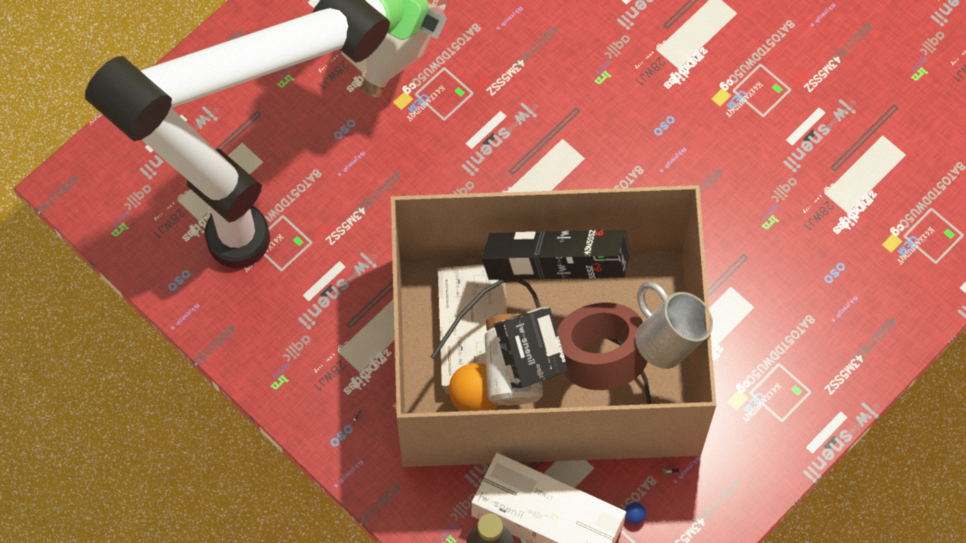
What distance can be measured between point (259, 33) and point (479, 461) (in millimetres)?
691

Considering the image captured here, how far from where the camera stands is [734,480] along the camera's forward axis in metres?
3.078

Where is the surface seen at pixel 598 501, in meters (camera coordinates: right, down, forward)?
(0.150, 0.299, 2.997)

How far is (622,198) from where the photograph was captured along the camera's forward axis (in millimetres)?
3012

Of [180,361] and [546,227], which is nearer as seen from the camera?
[546,227]

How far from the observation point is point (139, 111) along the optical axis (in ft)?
8.445

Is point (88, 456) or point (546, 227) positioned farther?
point (88, 456)

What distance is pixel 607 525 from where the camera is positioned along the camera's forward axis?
2.985 m

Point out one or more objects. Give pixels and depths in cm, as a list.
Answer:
- mug (671,326): 289.0 cm

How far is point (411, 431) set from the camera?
2.937m

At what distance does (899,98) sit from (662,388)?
0.557 metres

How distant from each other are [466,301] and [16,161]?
51.36 inches

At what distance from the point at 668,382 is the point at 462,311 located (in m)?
0.320

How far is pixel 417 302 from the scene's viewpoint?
3.166 m

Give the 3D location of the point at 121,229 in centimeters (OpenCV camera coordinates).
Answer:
(-50.2, -5.8, 320.8)

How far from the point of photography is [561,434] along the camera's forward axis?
2.972m

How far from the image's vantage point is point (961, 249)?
10.489ft
